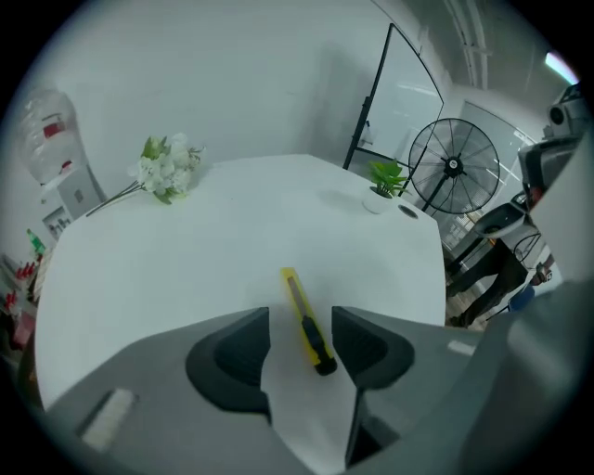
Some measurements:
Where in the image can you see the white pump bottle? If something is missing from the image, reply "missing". missing
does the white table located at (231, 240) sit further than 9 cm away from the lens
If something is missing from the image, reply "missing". yes
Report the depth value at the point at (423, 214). 35.8 cm
